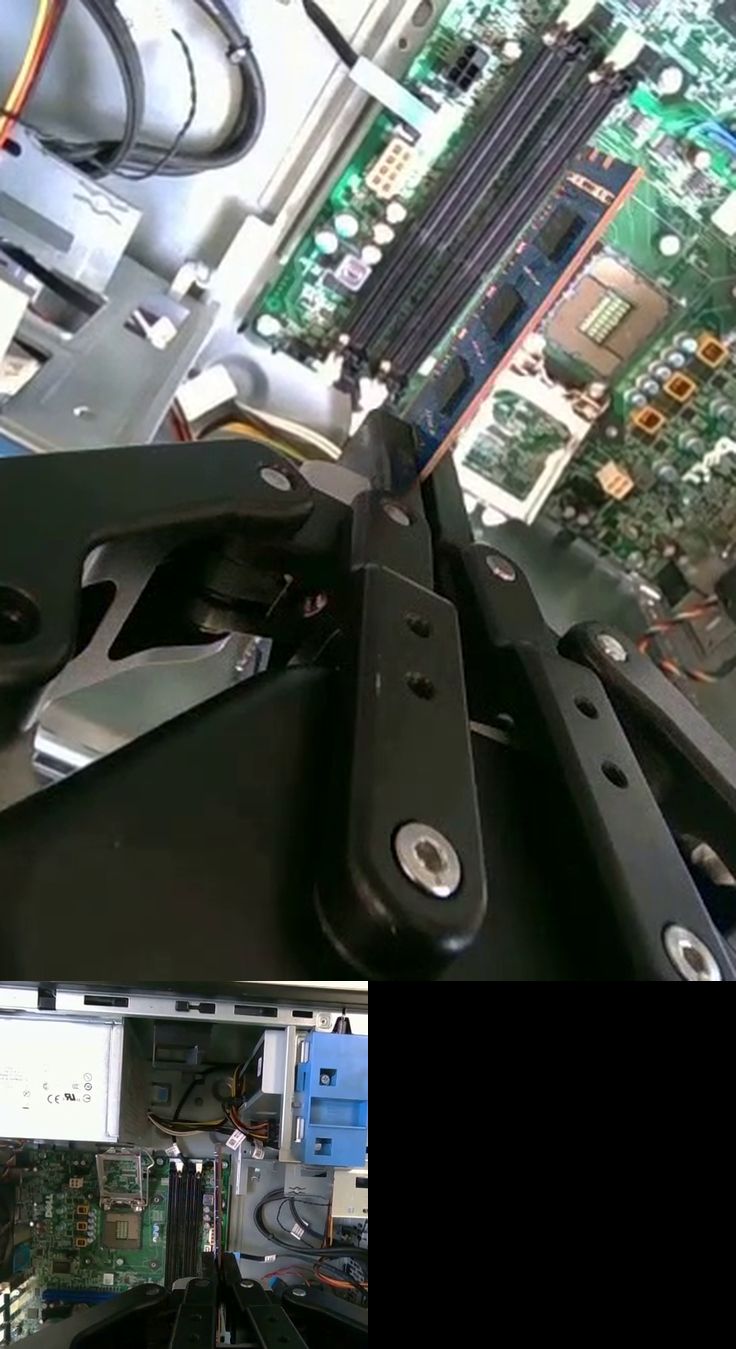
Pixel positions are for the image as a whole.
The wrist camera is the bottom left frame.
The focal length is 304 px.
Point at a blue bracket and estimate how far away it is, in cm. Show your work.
Pixel: (334, 1096)
Opposite edges: (327, 1165), (335, 1033)
Size in pixels = √((335 − 327)² + (1165 − 1033)²) = 132 px
Real size ≈ 8.1 cm
Distance = focal length × real size / size in pixels = 304 × 8.1 / 132 = 18.7 cm
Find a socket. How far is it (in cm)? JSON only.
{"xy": [121, 1230], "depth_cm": 34.2}
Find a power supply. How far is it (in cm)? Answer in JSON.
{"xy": [32, 1076], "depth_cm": 19.4}
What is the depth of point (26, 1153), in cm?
33.6
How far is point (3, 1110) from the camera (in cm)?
19.5
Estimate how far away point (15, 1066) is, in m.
0.194
